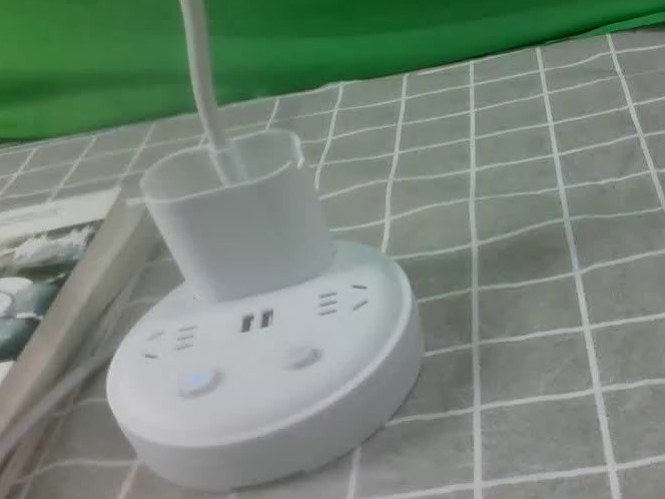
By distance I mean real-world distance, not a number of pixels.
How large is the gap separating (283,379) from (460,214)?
165 millimetres

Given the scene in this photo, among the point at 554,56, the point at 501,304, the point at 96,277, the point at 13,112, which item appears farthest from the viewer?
the point at 13,112

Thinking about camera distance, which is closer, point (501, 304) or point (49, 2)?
point (501, 304)

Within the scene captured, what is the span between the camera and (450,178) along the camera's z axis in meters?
0.519

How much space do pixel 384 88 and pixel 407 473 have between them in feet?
1.213

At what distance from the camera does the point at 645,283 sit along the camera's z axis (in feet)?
1.288

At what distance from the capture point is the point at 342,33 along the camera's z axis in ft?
2.236

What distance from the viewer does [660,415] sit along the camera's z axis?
32.9 centimetres

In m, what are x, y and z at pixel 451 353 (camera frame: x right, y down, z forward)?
(0.051, 0.045, 0.394)

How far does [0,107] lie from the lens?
0.770 meters

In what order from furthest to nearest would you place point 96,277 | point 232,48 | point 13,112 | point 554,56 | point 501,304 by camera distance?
point 13,112, point 232,48, point 554,56, point 96,277, point 501,304

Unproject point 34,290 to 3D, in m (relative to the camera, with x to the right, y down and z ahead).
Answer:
(-0.141, 0.020, 0.463)

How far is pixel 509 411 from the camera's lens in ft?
1.163

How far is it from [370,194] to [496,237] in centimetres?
9.9

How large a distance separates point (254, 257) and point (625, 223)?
0.590 feet

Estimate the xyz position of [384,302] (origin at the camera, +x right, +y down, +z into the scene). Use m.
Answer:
(0.022, 0.022, 0.388)

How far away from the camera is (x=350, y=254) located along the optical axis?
0.424 metres

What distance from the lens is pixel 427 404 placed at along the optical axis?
372 mm

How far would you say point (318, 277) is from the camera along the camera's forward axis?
415mm

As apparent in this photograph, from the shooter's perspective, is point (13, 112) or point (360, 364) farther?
point (13, 112)

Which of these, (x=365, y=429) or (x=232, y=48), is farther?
(x=232, y=48)

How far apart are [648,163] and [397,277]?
16.8cm

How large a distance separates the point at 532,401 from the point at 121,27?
0.486 meters
